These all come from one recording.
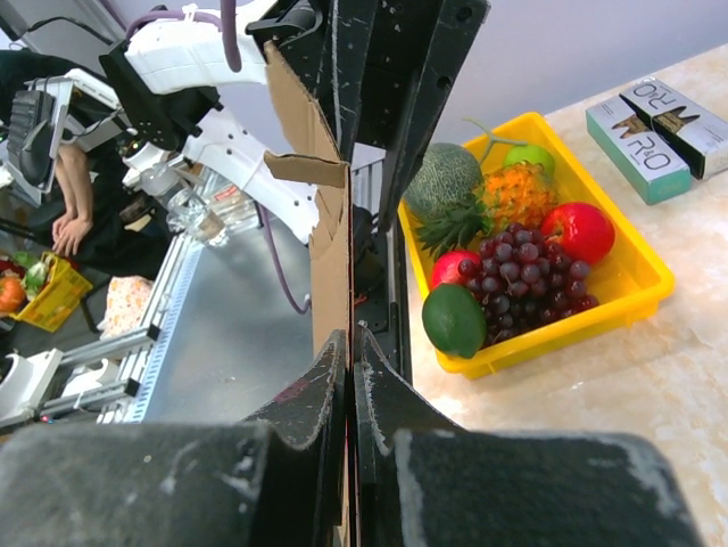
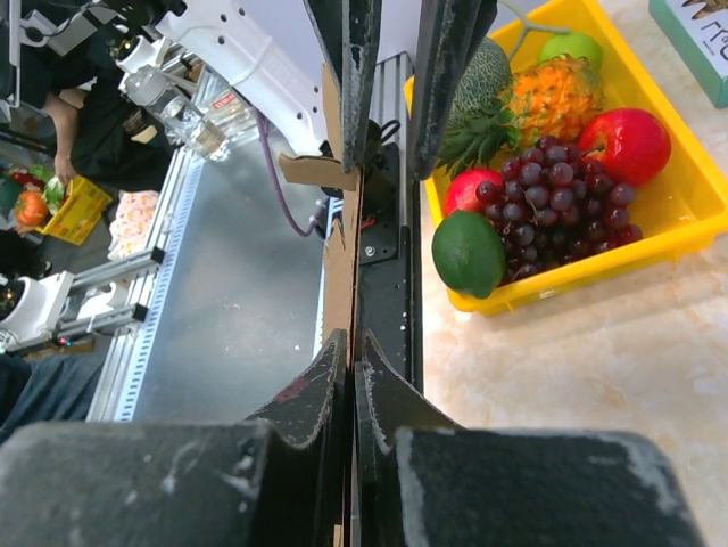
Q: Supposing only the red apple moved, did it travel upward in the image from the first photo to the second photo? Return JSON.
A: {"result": "yes"}
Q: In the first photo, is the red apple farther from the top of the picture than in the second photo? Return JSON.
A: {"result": "yes"}
